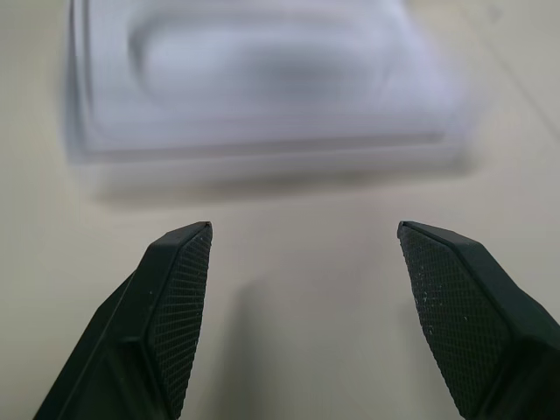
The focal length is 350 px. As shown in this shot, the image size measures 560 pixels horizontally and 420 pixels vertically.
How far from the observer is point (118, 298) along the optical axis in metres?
0.06

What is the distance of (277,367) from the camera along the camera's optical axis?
11.8 centimetres

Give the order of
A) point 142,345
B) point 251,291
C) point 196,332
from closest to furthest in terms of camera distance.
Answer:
point 142,345, point 196,332, point 251,291

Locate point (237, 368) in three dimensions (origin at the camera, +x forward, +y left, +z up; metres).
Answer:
(0.115, 0.013, -0.053)

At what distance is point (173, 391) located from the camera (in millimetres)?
65

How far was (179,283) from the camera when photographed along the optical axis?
71mm

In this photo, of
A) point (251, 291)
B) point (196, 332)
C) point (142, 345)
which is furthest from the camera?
point (251, 291)

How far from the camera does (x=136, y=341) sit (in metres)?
0.06

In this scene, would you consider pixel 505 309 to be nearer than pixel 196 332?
Yes

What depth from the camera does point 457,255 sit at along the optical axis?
0.235 ft

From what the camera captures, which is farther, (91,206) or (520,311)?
(91,206)

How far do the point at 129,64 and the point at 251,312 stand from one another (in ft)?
0.42

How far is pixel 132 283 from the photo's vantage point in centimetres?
6.5

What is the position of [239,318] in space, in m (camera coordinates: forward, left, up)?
(0.123, 0.013, -0.039)

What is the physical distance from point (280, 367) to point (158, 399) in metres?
0.06

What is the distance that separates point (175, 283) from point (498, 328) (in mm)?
60

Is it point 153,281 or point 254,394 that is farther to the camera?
point 254,394

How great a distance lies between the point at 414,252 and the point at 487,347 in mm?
34

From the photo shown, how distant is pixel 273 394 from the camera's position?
11.3 centimetres

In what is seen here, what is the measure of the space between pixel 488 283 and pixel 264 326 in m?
0.08

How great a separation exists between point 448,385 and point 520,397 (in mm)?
18

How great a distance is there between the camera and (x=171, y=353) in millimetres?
65

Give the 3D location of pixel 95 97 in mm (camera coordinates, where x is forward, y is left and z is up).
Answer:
(151, 79, 49)
